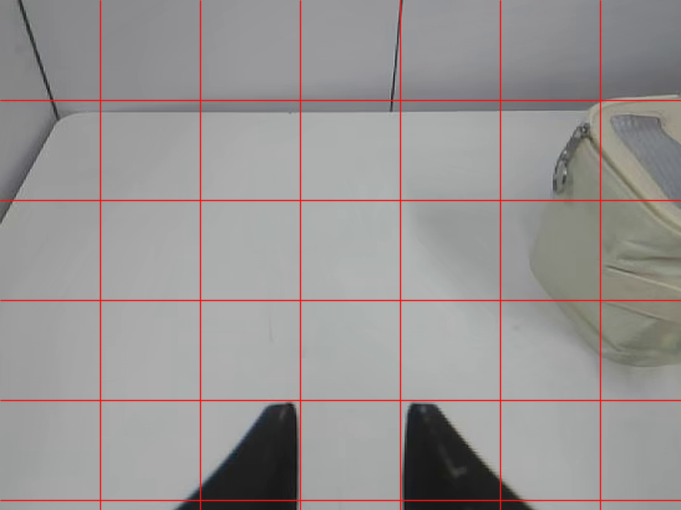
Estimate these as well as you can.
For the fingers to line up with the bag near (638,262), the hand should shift 19.0 cm right.
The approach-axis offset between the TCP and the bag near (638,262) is 27.9 cm.
